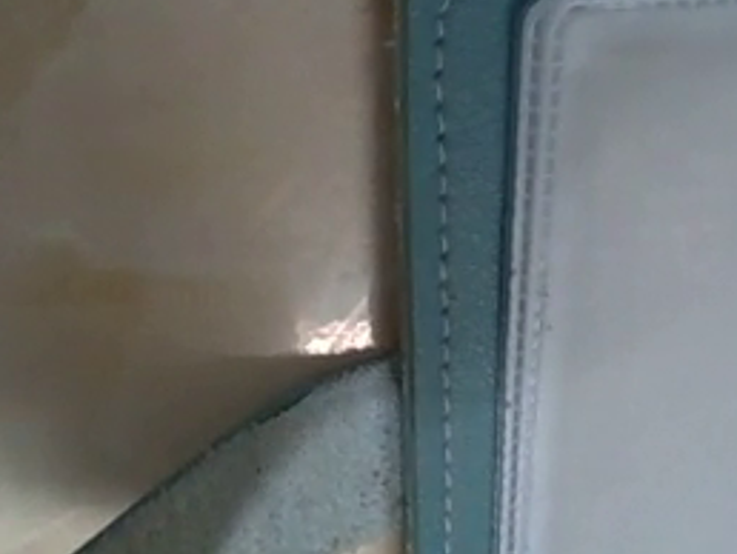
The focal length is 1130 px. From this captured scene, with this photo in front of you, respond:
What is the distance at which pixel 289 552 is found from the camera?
113mm

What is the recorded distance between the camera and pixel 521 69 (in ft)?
0.33

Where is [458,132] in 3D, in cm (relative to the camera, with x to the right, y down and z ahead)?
(0.8, -1.3, 10.2)

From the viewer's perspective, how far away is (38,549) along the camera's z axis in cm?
11.2

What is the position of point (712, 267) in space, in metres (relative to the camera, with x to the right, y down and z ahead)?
(0.035, -0.001, 0.112)

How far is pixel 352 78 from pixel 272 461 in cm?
3.7

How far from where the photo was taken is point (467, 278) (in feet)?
0.35

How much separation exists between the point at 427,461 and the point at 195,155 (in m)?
0.04

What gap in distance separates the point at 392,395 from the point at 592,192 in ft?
0.10

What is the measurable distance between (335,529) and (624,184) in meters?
0.05

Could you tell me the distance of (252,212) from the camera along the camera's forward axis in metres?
0.10

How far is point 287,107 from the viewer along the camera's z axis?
0.10m

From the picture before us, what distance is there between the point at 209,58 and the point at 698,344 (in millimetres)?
57

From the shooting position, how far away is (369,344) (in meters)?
0.11

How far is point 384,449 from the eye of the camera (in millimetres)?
117

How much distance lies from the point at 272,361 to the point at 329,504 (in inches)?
0.65

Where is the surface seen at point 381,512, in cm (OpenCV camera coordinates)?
(0.2, 2.5, 12.0)

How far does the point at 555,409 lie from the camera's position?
0.11m
